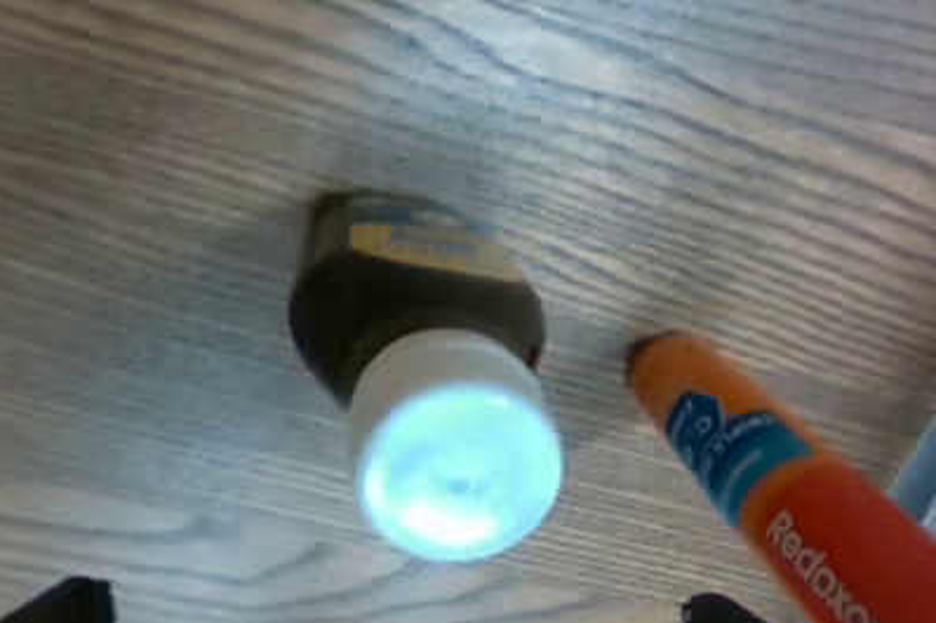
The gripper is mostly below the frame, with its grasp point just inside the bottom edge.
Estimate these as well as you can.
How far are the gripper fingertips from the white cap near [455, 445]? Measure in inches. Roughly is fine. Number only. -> 1
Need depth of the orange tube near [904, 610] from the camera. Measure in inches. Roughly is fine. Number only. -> 5
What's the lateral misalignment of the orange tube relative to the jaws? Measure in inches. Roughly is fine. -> right 3
